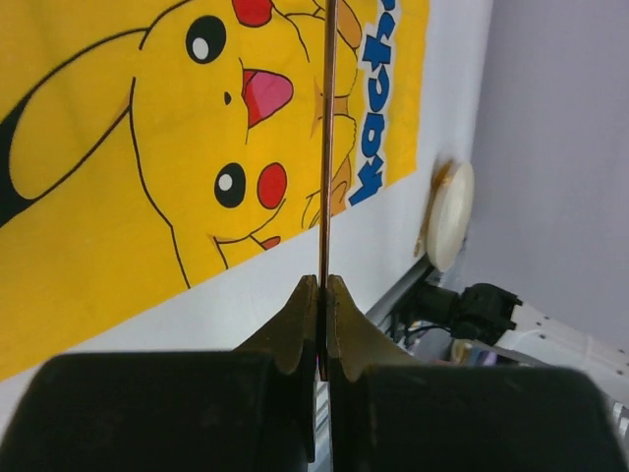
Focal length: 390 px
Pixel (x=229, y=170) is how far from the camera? I'd say 24.4 cm.
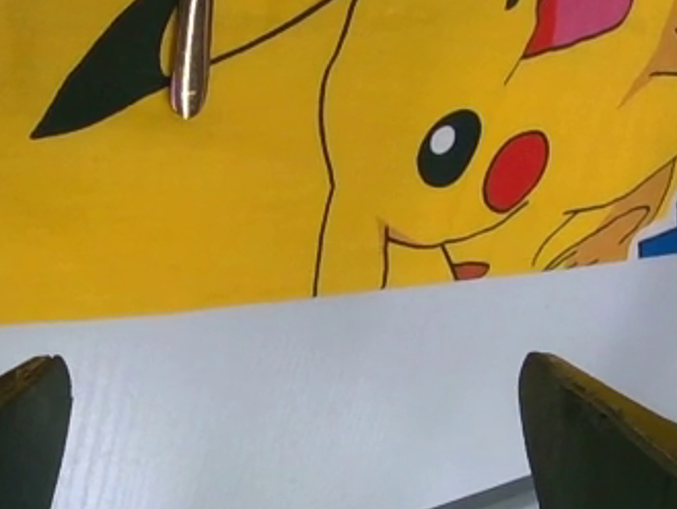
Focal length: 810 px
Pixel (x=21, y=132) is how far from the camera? I'd say 19.8 cm.
